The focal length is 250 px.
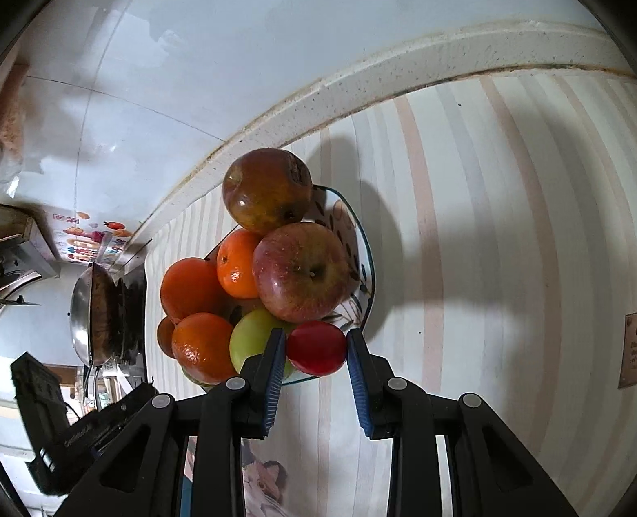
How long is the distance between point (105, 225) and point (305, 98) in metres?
0.588

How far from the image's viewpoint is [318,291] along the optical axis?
0.143 metres

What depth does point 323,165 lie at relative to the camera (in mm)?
225

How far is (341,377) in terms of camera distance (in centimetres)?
17.7

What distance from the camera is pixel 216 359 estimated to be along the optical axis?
167 mm

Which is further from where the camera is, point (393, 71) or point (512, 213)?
point (393, 71)

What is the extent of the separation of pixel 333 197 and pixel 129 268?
2.916 ft

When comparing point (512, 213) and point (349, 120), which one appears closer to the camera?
point (512, 213)

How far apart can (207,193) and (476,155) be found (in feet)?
1.199

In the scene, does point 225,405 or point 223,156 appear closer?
point 225,405

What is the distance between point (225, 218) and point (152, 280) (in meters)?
0.325

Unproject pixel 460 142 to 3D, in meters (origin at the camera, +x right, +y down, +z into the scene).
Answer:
(0.103, -0.086, 0.150)

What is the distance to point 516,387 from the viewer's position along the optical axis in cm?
10.1

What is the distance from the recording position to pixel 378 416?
0.065 meters

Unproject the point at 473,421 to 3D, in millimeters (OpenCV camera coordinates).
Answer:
(46, 47, 52)

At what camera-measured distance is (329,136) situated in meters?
0.228

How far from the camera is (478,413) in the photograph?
55 mm

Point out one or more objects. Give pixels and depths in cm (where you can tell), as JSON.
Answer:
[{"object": "brown label", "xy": [633, 349]}, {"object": "green apple", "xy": [252, 337], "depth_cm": 15.3}, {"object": "steel pan", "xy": [87, 312]}, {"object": "big red apple", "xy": [303, 272], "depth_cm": 13.9}]
